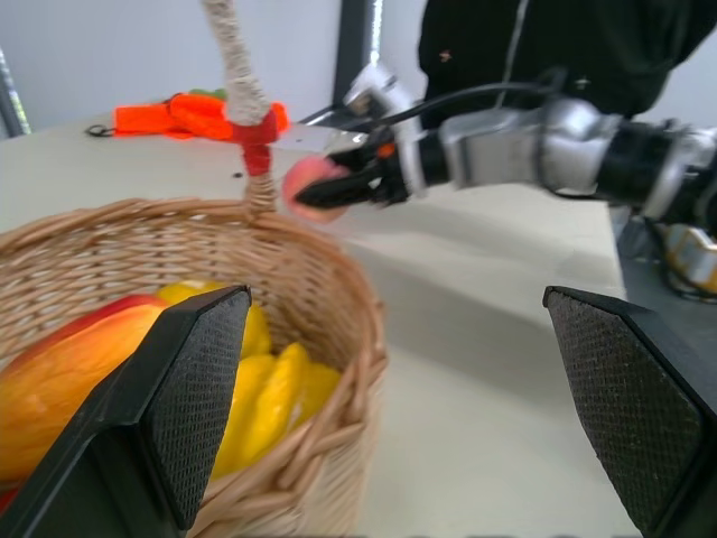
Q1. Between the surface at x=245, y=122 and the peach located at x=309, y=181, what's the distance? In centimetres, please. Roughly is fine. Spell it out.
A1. seventeen centimetres

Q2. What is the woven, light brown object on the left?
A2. A wicker basket

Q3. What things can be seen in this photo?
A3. A basket with a mango and yellow fruit, a robot arm with a gripper holding a round pink fruit, bright orange items on a table, and dark gripper fingers in front.

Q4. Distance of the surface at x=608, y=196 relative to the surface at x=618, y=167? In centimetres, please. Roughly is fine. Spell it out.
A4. two centimetres

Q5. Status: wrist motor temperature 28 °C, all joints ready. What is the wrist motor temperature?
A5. 28 °C

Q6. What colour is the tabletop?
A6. Off-white

